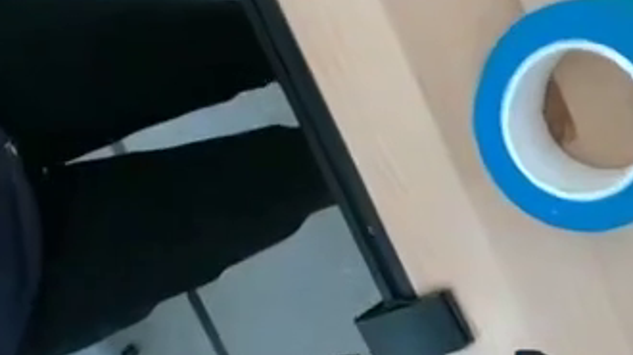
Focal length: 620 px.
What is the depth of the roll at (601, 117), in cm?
15.4
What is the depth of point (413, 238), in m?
0.247
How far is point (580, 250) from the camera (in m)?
0.203
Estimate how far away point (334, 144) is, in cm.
25.3
